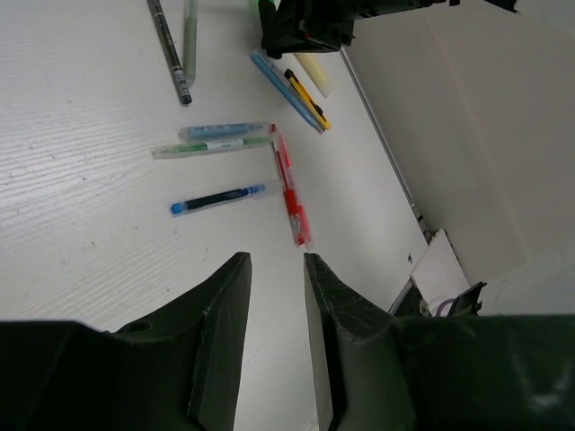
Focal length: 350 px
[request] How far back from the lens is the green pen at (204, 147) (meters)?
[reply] 0.343 metres
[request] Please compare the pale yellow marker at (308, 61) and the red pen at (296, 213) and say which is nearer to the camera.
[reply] The red pen
